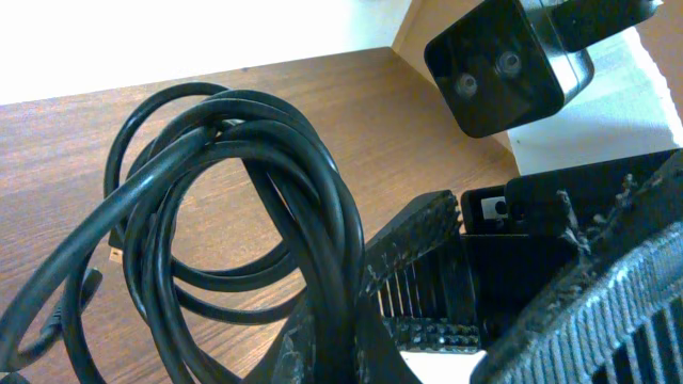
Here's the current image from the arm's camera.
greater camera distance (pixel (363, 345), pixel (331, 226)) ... Pixel (331, 226)
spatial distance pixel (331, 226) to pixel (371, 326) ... 1.2 inches
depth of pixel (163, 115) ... 19.3 inches
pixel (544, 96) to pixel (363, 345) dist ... 3.7 inches
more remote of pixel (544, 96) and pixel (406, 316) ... Pixel (406, 316)
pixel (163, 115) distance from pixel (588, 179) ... 20.4 inches
